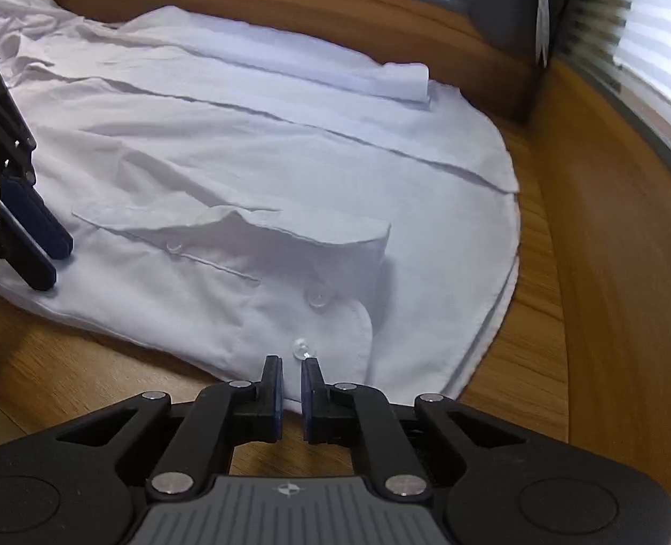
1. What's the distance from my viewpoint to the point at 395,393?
17.1 centimeters
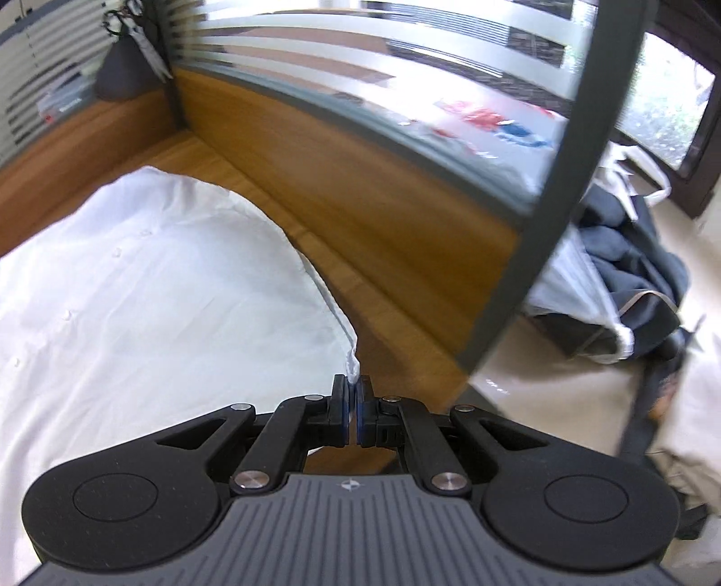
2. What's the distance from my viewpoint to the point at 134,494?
4.4 centimeters
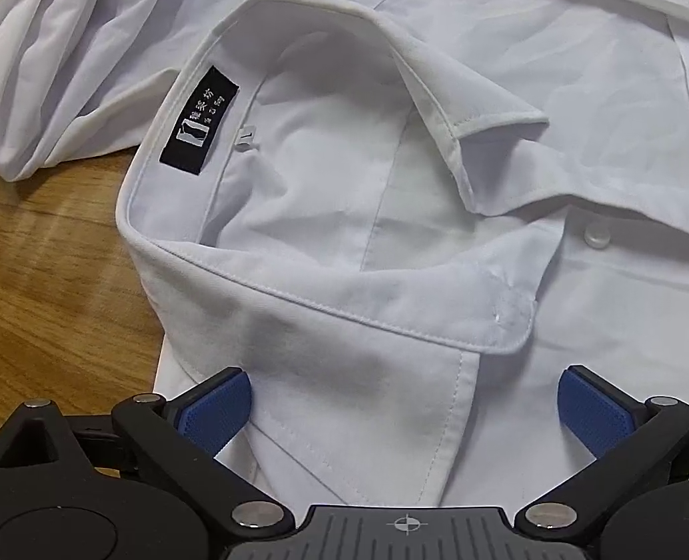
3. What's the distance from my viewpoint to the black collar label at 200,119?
18.2 centimeters
